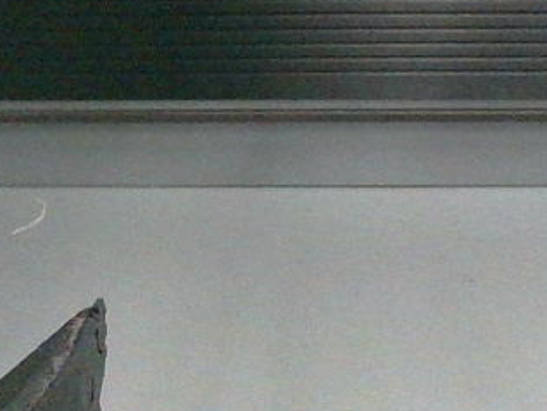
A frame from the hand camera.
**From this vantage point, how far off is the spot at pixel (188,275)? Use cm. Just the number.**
103.6

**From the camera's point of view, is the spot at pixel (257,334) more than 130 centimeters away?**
No.

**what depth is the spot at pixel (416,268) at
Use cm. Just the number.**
112.9

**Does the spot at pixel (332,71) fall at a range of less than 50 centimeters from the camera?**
No.

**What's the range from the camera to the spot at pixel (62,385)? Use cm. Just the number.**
8.8

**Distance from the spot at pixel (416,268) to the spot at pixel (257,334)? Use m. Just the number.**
0.297

